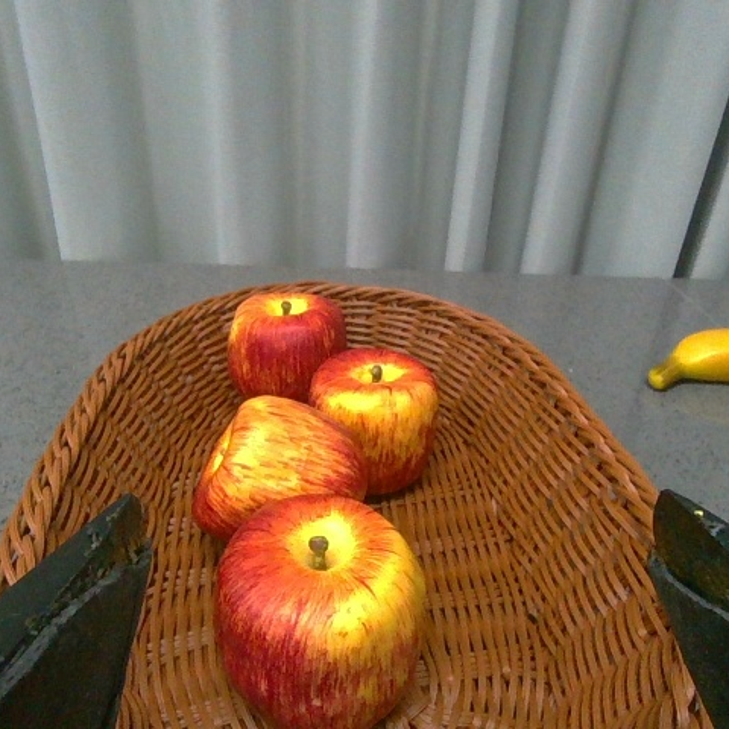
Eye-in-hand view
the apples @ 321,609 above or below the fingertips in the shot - Below
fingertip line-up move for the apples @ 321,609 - Left: 1 cm / down: 8 cm
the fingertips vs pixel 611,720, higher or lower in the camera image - Higher
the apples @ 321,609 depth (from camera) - 18 cm
